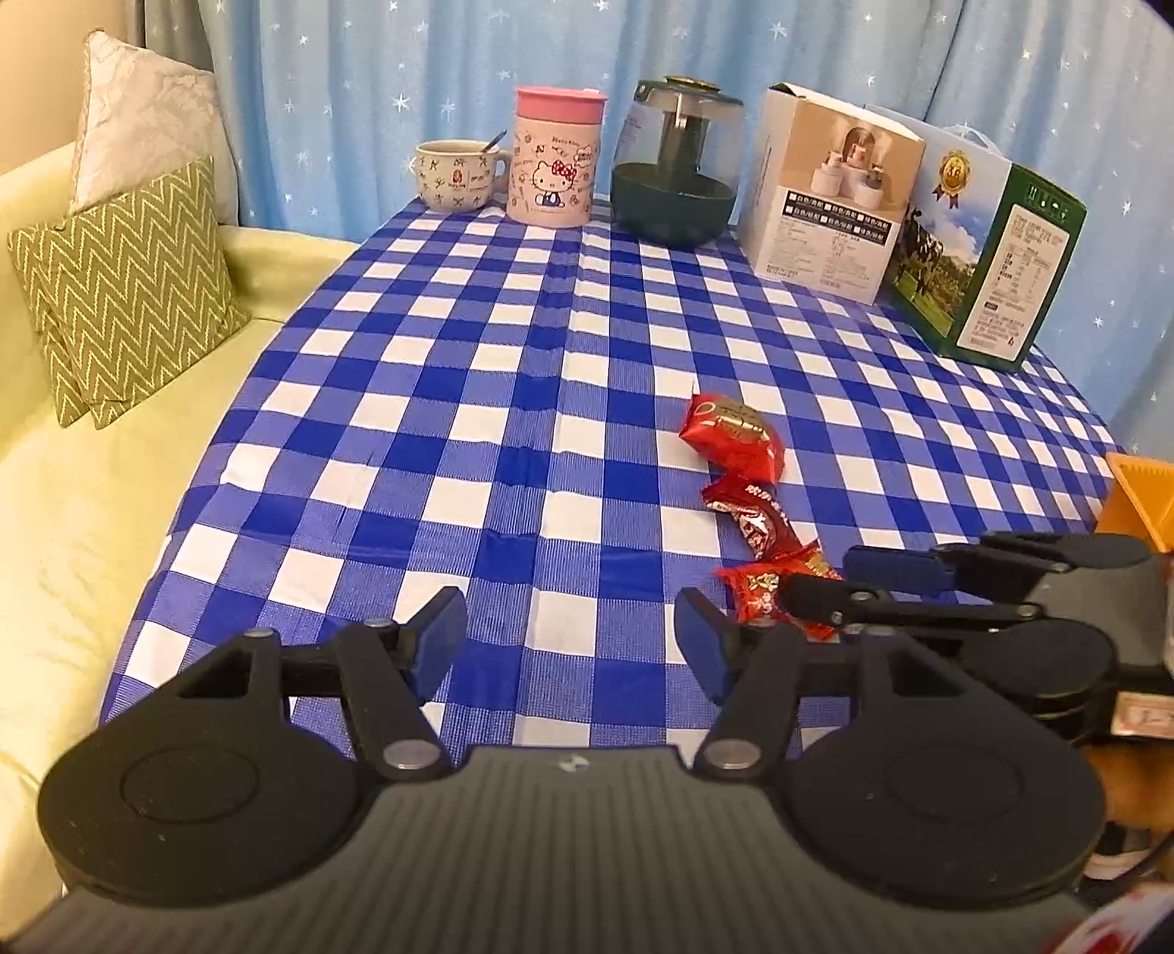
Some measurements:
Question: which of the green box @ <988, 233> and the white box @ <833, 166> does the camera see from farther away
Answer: I'd go with the white box.

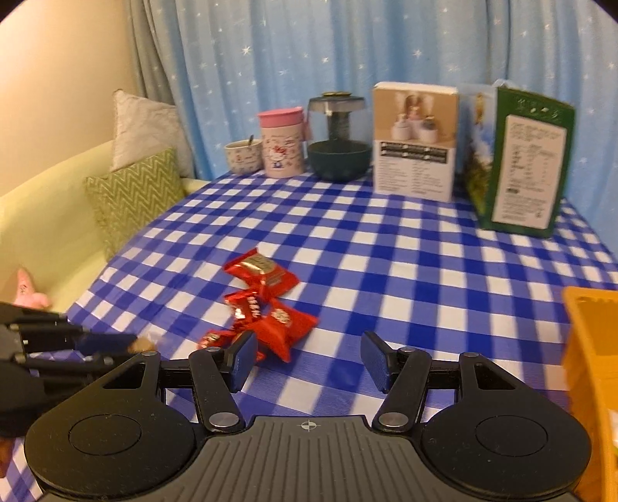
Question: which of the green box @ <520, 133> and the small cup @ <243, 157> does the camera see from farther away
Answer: I'd go with the small cup.

